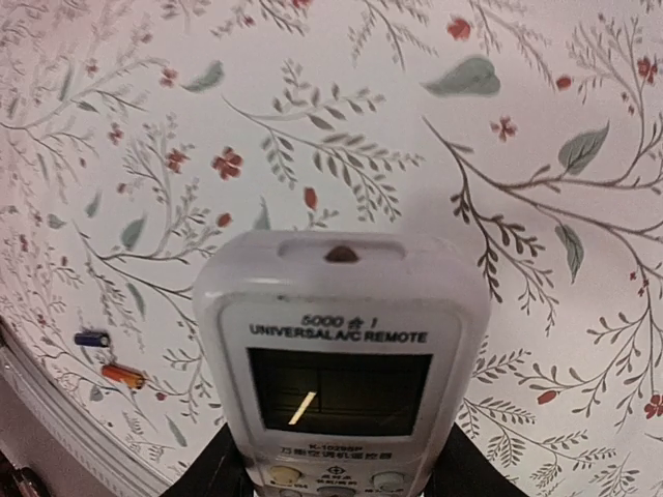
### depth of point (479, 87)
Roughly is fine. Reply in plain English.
The estimated depth of point (479, 87) from the camera is 0.13 metres.

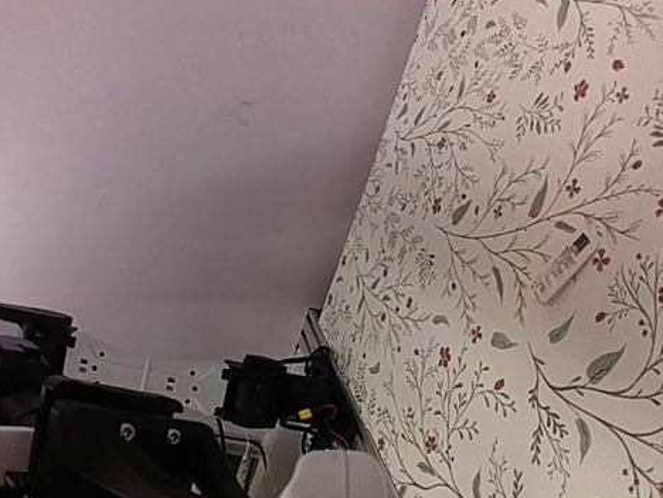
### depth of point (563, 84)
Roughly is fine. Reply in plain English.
The estimated depth of point (563, 84) from the camera is 0.34 metres.

